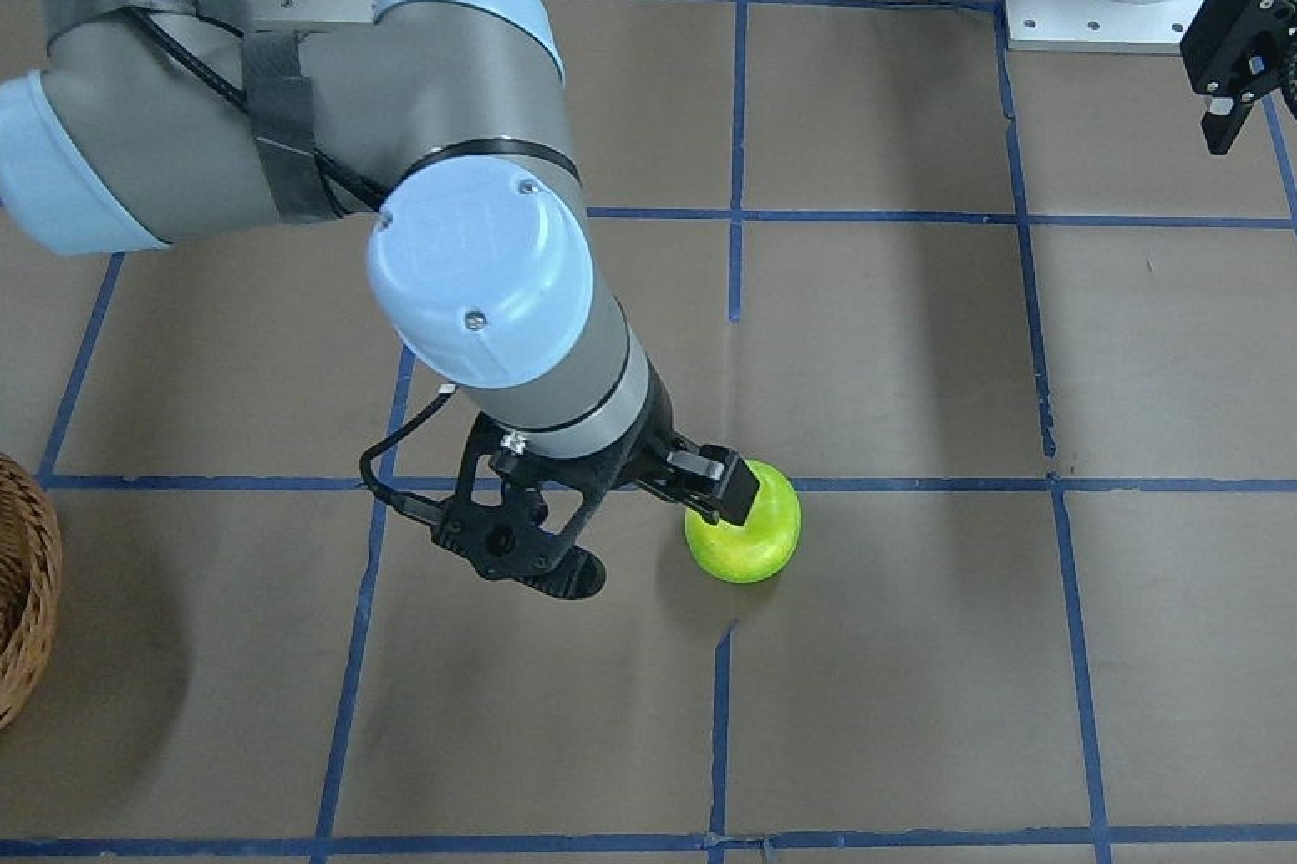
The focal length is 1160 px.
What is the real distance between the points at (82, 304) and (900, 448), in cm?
64.1
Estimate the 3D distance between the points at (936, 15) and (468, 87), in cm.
69.0
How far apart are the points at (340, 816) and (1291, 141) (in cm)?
91.4
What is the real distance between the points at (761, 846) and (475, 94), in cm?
50.8
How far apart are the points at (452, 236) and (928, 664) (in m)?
0.505
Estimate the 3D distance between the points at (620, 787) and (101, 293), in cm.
56.0
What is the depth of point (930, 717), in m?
0.776
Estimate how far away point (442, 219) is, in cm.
42.4
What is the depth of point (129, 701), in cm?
76.3
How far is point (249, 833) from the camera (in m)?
0.723
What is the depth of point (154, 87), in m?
0.461
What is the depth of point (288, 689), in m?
0.769
